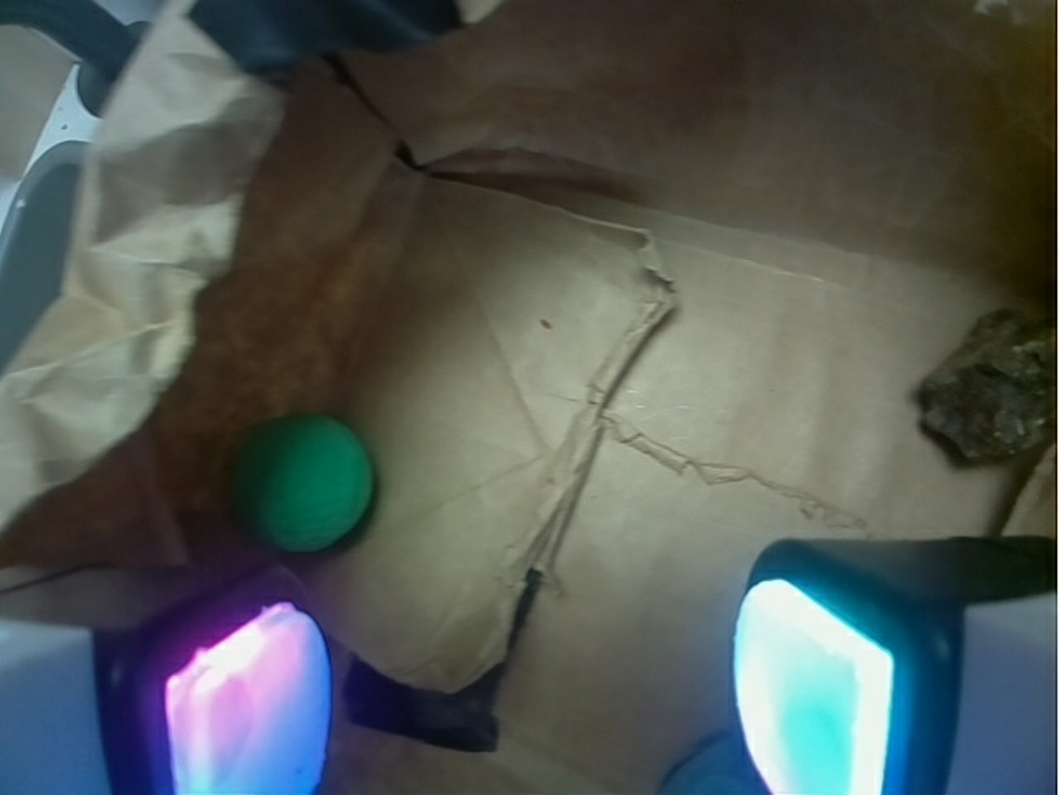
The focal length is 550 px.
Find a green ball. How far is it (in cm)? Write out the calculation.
Position in the image: (303, 467)
Endpoints: (235, 483), (373, 483)
Span in the image = 373 − 235 = 138 px
True span ≈ 3.8 cm
Depth = focal length × true span ÷ span in the image = 550 × 3.8 ÷ 138 = 15.1 cm
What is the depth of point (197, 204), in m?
0.089
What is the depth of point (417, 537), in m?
0.168
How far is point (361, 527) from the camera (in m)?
0.173
